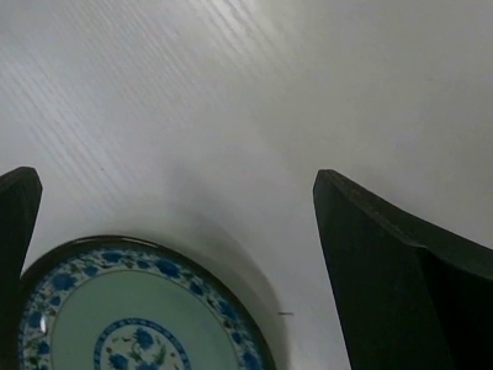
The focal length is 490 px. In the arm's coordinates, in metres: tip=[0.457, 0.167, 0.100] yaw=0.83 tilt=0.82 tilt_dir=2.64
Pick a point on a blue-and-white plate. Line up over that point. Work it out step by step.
Blue-and-white plate: at (144, 344)
Going straight down, the gripper lands at: (224, 146)
Offset right in the picture: about -0.040 m
Offset up in the picture: about -0.104 m
Picture right, in the arm's axes = (cos(yaw), sin(yaw)) = (cos(0.83), sin(0.83)) = (0.675, 0.738)
Picture up, in the arm's axes = (-sin(yaw), cos(yaw)) = (-0.738, 0.675)
Move = offset right * picture right + offset up * picture up = -0.040 * (0.675, 0.738) + (-0.104) * (-0.738, 0.675) = (0.050, -0.100) m
Goal = tip + move = (0.457, 0.167) + (0.050, -0.100) = (0.507, 0.067) m
Length of the move = sqrt(0.050^2 + (-0.100)^2) = 0.112 m
Lined up to begin with (within 0.02 m)? 0.112 >= 0.02, so no
